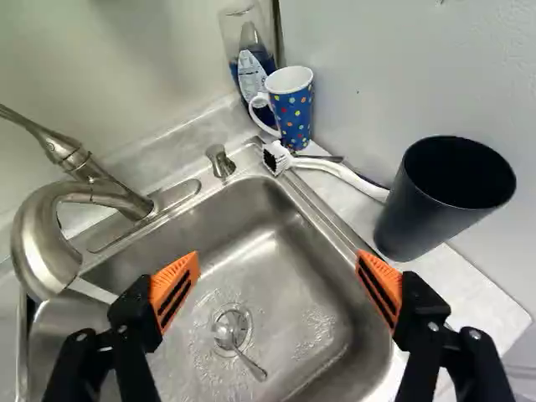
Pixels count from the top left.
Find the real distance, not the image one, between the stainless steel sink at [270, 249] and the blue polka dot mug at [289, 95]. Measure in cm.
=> 37.4cm.
